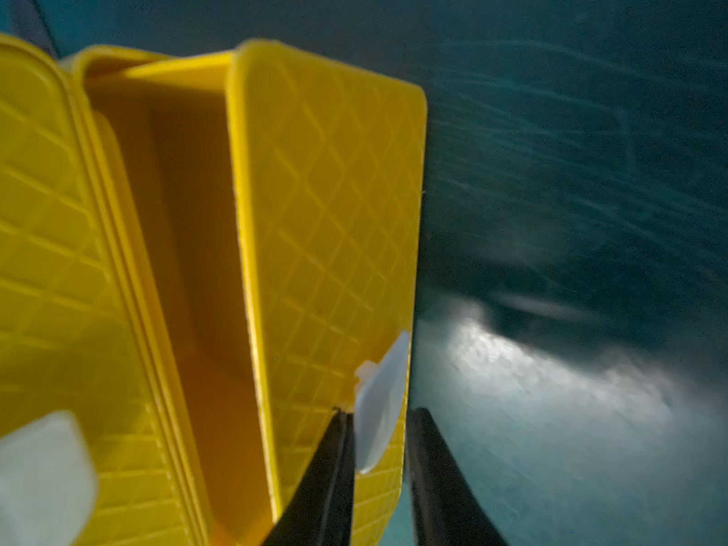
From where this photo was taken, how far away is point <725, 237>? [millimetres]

68

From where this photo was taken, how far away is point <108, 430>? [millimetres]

87

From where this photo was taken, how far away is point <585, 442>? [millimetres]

102

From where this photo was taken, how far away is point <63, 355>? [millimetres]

76

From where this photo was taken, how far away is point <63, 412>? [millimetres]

77

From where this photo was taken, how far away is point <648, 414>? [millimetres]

89

